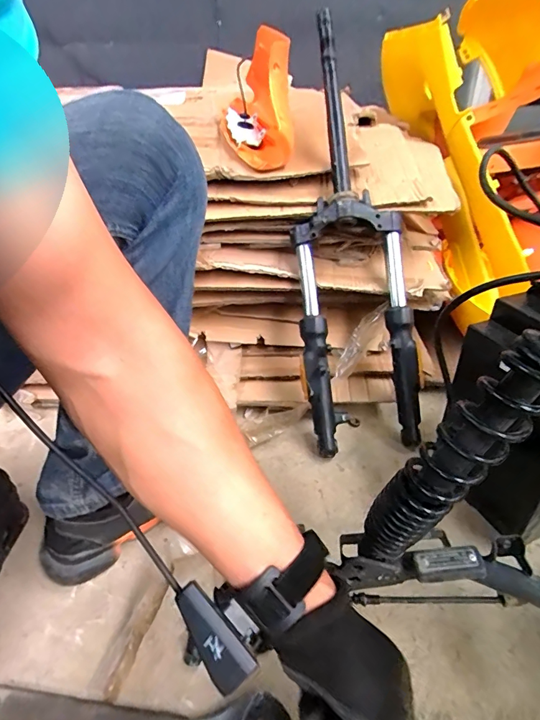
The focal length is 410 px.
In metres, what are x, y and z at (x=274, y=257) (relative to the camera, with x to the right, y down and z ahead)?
(0.007, -0.174, 0.698)

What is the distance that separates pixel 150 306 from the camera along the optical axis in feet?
0.85

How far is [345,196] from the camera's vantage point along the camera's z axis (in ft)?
2.04

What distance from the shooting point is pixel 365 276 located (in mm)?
674

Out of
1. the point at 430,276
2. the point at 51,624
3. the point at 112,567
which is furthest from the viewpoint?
the point at 430,276

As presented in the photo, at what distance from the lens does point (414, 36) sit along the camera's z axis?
0.81 meters

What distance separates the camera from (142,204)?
33.0 cm

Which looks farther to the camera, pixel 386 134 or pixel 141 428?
pixel 386 134

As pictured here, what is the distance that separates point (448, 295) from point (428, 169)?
0.22m

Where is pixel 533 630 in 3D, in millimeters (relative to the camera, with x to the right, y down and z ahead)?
(278, 285, 427)

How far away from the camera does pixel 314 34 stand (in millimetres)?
1129

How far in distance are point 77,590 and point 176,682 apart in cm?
16.0

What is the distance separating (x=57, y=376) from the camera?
249 mm

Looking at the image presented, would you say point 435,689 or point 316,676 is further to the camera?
point 435,689

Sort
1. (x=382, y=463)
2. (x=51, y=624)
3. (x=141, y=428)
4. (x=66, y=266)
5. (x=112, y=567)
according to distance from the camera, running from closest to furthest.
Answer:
(x=66, y=266) < (x=141, y=428) < (x=51, y=624) < (x=112, y=567) < (x=382, y=463)

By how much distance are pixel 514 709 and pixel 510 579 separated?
13.3 centimetres

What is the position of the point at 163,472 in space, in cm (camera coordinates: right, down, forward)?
(-6.5, 6.9, 25.4)

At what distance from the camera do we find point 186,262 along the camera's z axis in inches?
15.42

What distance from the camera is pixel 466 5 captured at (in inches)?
38.41

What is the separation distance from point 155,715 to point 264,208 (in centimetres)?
64.6

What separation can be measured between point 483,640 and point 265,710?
233 mm

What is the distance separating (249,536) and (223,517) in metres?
0.02

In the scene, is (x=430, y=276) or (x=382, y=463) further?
(x=430, y=276)
